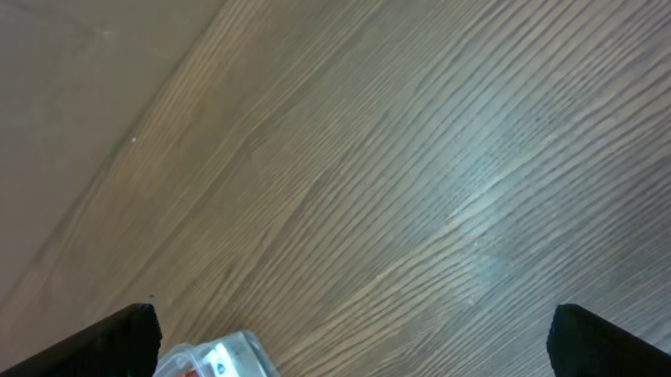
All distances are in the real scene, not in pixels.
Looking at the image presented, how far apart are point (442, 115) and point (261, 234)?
24.5 centimetres

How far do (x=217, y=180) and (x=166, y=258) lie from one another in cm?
13.6

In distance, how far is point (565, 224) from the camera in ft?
1.112

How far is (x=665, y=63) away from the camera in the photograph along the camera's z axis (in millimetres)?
305

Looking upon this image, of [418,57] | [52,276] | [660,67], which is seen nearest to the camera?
[660,67]

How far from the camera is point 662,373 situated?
60 millimetres

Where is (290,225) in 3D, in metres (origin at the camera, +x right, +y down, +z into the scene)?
(-0.050, 0.042, 0.465)

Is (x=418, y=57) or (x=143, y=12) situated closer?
(x=418, y=57)

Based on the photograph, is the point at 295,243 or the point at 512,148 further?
the point at 295,243

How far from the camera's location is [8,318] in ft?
2.397

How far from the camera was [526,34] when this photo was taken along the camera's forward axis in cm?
35.0

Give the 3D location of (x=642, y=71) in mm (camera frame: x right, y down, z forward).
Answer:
(243, -93, 312)

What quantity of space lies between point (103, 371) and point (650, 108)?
1.259 ft

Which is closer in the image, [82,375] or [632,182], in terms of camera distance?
[82,375]

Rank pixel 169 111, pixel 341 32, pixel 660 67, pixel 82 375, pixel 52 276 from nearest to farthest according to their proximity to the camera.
pixel 82 375 → pixel 660 67 → pixel 341 32 → pixel 169 111 → pixel 52 276

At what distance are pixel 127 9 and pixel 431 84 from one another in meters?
0.339

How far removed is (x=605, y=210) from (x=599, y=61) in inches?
4.82

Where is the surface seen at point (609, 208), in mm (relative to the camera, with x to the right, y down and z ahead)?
(222, 16, 324)

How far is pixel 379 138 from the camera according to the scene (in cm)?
41.5

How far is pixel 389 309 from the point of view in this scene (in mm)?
413

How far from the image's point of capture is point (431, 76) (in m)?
0.389

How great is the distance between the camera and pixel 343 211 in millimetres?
434

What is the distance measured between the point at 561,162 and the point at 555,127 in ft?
0.101
